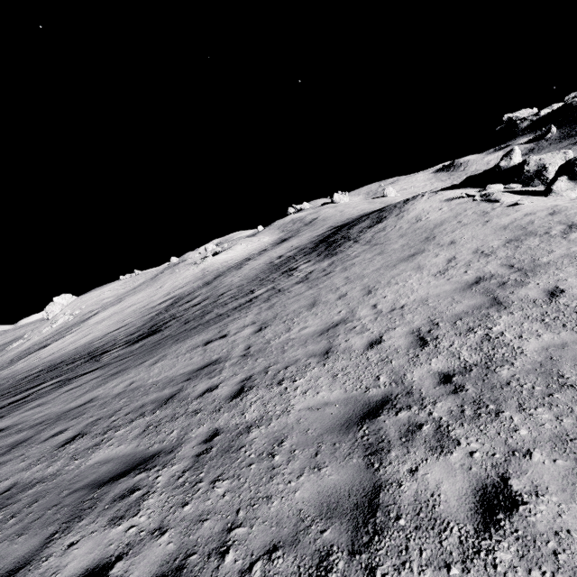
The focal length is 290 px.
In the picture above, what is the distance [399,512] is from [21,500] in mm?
6084

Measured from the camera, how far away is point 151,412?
22.3ft

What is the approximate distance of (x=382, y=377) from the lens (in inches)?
211

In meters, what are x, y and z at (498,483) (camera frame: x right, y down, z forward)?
(2.06, 1.92, 2.84)

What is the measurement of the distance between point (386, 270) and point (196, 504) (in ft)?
33.5

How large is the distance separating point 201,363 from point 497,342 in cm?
778

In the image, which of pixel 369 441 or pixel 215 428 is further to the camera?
pixel 215 428

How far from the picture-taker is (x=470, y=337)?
573 centimetres

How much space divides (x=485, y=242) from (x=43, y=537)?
13.7 m

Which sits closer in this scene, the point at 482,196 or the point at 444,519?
the point at 444,519

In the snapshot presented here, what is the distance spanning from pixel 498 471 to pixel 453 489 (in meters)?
0.52

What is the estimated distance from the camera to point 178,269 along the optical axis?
44750 mm

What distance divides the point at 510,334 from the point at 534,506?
3736mm

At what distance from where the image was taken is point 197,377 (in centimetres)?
809

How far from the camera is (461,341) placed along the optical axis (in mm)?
5707

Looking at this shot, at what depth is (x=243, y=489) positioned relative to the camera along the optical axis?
3.64 metres

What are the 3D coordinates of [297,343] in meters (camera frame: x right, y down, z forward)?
(0.27, 1.54, 8.16)

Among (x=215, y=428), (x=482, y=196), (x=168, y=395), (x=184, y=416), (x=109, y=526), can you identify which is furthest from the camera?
(x=482, y=196)

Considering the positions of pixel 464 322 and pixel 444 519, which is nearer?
pixel 444 519

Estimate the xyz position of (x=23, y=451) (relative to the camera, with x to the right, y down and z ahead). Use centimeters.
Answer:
(-634, 390, 691)

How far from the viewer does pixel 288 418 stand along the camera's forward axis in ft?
16.3

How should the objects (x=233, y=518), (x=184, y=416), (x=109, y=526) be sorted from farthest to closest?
(x=184, y=416)
(x=109, y=526)
(x=233, y=518)

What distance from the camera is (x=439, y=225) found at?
1517 centimetres
